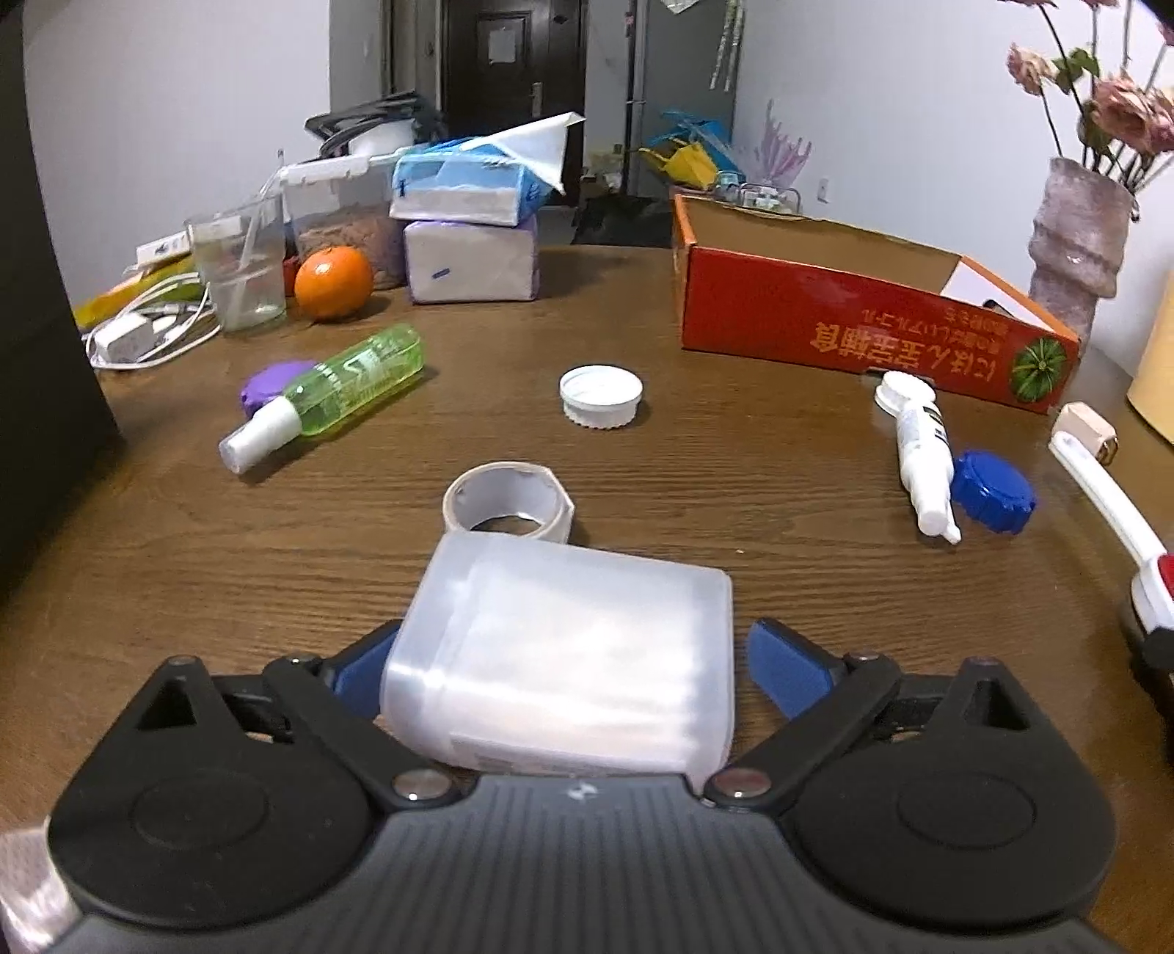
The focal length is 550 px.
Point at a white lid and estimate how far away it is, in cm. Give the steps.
Location: (600, 393)
Edges: (560, 397), (642, 397)
Size in the image = 642 − 560 = 82 px
Actual size ≈ 4.0 cm
Depth = focal length × actual size ÷ size in the image = 550 × 4.0 ÷ 82 = 26.8 cm
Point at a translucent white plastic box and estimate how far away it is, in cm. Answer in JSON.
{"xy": [573, 632], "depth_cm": 13.0}
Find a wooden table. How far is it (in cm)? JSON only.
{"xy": [734, 478], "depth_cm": 24.6}
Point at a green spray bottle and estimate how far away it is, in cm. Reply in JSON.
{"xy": [338, 390], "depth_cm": 25.6}
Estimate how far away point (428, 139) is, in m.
0.418
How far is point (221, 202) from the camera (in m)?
2.025
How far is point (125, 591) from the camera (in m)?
0.173
